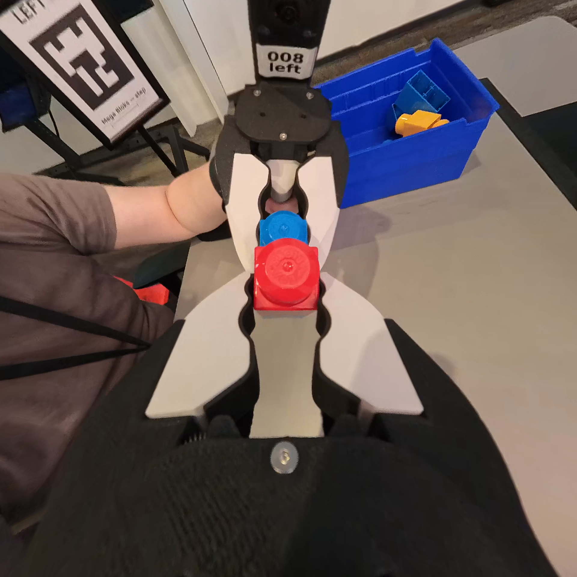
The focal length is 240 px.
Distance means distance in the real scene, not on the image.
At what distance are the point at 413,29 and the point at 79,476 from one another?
3.191 m

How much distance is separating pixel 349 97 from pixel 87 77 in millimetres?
695

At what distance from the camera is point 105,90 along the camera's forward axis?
66.5cm

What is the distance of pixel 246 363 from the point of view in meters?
0.076

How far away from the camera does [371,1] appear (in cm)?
191.7

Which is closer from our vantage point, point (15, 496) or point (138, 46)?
point (15, 496)

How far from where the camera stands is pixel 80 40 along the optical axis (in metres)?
0.589

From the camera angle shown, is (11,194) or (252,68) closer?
(11,194)

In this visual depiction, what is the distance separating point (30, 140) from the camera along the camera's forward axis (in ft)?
7.700

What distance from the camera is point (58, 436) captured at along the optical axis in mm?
283

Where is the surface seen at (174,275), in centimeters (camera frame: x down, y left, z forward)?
(-3.9, 33.3, 70.6)

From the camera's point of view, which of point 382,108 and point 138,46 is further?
point 138,46

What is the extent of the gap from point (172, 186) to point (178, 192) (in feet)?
0.077

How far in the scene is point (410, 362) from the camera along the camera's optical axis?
0.076 m

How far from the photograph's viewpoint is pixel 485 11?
186.4cm

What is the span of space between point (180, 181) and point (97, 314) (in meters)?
0.248

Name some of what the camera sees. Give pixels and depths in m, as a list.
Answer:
- red block (285,274): 0.096 m
- blue block (282,226): 0.138 m
- bin (406,162): 0.331 m

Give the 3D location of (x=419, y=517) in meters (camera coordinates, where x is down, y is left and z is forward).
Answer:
(0.040, -0.023, 0.042)
